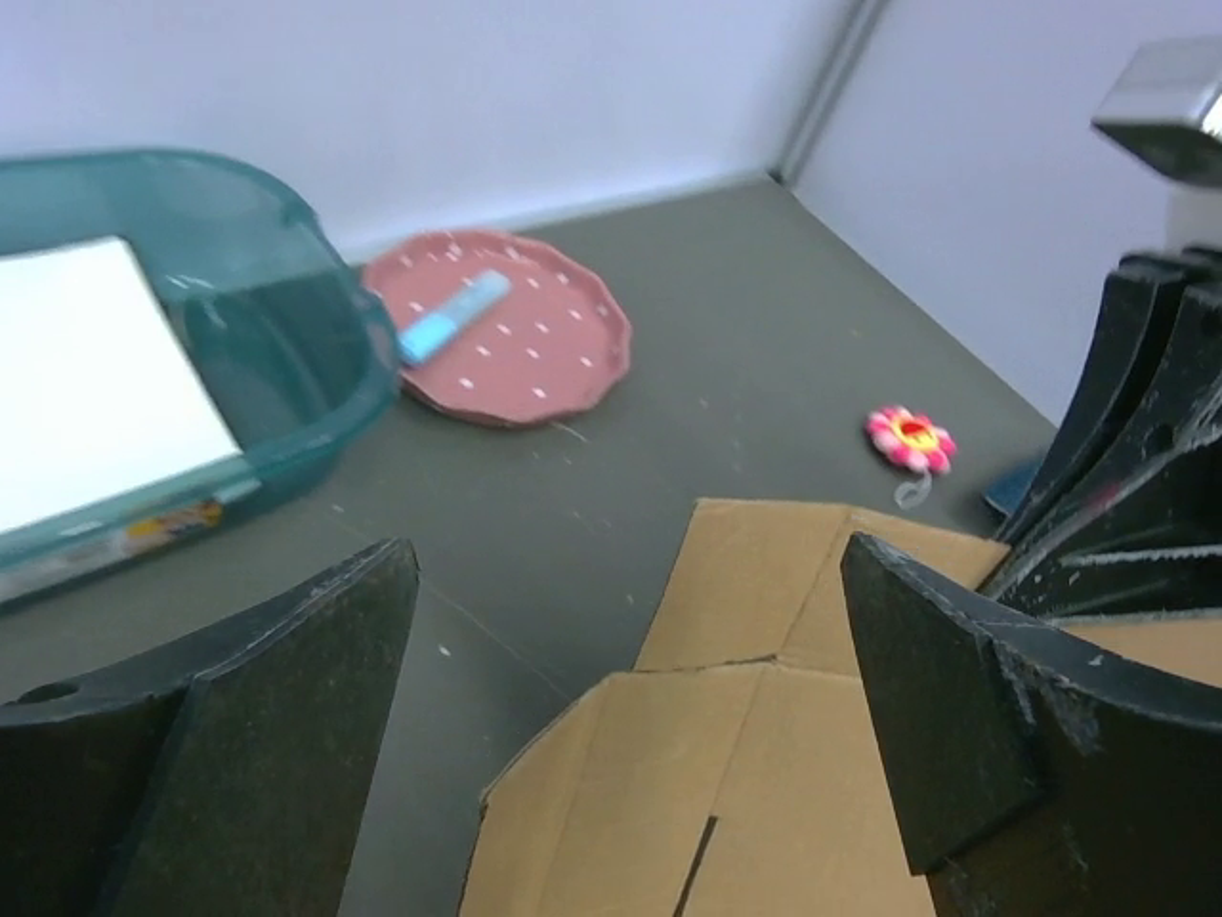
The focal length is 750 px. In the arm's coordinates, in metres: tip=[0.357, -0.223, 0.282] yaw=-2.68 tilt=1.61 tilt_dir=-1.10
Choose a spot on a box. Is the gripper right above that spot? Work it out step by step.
Box: at (711, 784)
Where the gripper would land: (477, 877)
Offset right in the image ≈ 0.056 m
Offset up in the image ≈ -0.004 m
Image right, in the arm's axes = (cos(yaw), sin(yaw)) = (cos(-2.68), sin(-2.68)) = (-0.895, -0.445)
Image up, in the arm's axes = (-sin(yaw), cos(yaw)) = (0.445, -0.895)
Move = offset right * image right + offset up * image up = 0.056 * (-0.895, -0.445) + (-0.004) * (0.445, -0.895) = (-0.052, -0.021) m
Goal = tip + move = (0.357, -0.223) + (-0.052, -0.021) = (0.305, -0.244) m
Length of the move = sqrt((-0.052)^2 + (-0.021)^2) = 0.056 m
Lined up (within 0.02 m)? 0.056 >= 0.02, so no
